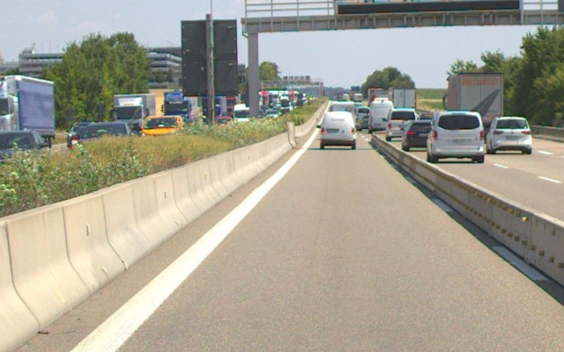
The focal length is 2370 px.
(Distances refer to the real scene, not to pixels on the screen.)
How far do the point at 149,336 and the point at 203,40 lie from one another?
2374 inches

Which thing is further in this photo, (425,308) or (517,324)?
(425,308)

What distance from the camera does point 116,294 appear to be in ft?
68.0

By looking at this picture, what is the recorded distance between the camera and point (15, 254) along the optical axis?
645 inches

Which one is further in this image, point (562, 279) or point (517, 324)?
point (562, 279)

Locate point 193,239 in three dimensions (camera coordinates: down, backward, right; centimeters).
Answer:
(80, -2983, -111)

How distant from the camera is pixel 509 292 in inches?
840

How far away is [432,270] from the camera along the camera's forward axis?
2417cm

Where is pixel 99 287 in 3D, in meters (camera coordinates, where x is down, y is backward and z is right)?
(0.93, -19.99, -1.53)

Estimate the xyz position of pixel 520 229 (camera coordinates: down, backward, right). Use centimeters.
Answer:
(65, -2875, 290)

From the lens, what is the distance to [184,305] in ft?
64.8

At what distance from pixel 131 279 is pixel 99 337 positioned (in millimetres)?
5590

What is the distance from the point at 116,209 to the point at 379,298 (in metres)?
3.68

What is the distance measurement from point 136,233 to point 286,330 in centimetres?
776

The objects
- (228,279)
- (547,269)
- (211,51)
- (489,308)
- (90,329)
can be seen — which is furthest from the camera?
(211,51)

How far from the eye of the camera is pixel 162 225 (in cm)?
2790

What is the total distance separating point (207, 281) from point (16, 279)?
6385mm

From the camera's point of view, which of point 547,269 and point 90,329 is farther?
point 547,269

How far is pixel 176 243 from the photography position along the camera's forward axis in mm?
28307

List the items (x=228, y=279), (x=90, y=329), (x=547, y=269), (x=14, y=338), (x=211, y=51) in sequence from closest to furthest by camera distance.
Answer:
(x=14, y=338), (x=90, y=329), (x=228, y=279), (x=547, y=269), (x=211, y=51)

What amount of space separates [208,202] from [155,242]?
10.00m

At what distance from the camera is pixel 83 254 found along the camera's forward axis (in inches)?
793

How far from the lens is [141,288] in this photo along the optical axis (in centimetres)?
2173
